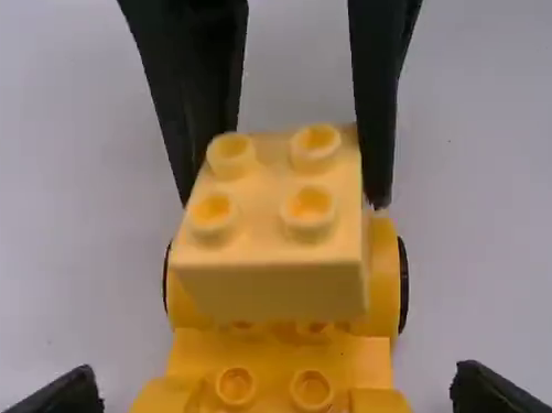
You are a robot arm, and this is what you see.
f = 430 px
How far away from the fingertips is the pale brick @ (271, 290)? It's 26 mm.
